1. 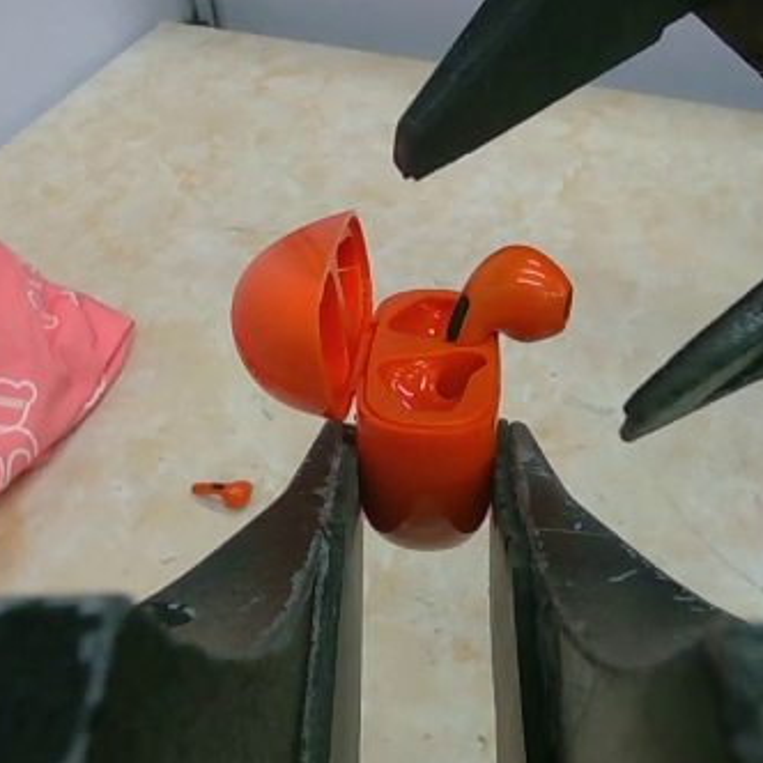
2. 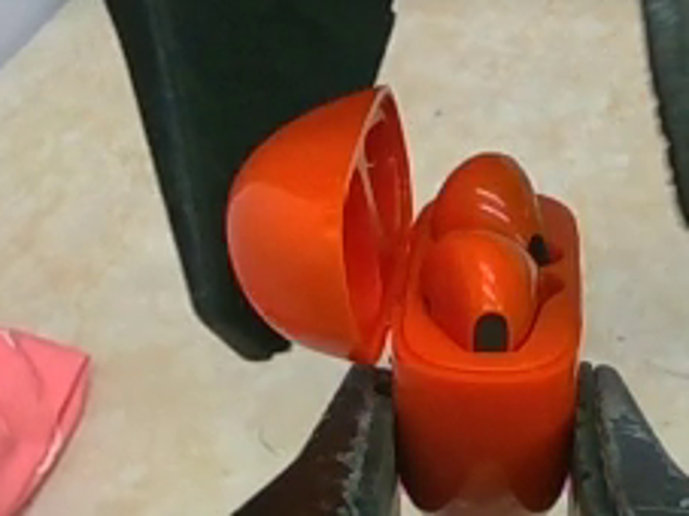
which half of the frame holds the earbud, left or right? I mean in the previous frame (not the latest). right
